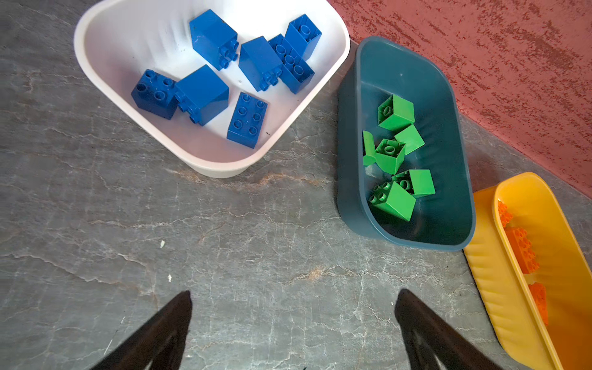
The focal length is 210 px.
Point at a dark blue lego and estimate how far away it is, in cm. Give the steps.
Pixel: (249, 111)
Opposite edges: (240, 143), (255, 98)
Span in the image = √((255 − 240)² + (143 − 98)²) = 47 px
Actual span ≈ 5.1 cm
Distance = focal length × actual span ÷ span in the image = 210 × 5.1 ÷ 47 = 22.8 cm
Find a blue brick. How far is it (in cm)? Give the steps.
Pixel: (153, 94)
Opposite edges: (149, 111), (165, 76)
Span in the image = √((165 − 149)² + (111 − 76)²) = 38 px
Actual span ≈ 3.5 cm
Distance = focal length × actual span ÷ span in the image = 210 × 3.5 ÷ 38 = 19.3 cm
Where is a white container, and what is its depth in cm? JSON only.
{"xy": [132, 36], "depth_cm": 18.8}
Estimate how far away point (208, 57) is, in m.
0.241
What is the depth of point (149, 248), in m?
0.187
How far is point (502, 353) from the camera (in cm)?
29.4
